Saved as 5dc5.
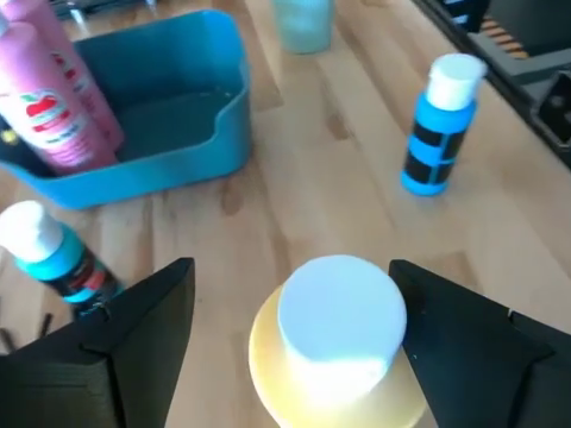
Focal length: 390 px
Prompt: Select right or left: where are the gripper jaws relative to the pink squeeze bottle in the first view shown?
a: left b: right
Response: b

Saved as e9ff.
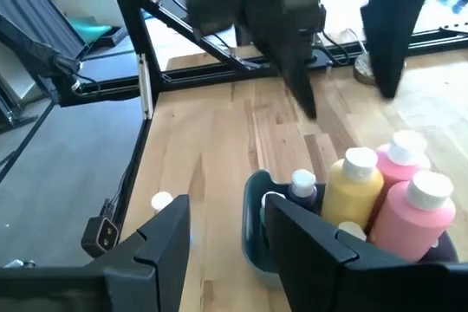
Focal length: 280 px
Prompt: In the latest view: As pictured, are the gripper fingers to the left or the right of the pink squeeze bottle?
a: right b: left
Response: b

